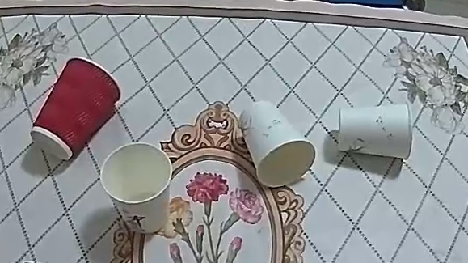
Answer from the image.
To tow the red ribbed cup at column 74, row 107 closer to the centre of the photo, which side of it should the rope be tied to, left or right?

Right

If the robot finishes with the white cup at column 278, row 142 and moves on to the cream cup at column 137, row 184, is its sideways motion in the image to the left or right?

Left

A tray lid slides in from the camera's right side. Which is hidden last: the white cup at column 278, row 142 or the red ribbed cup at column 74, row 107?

The red ribbed cup

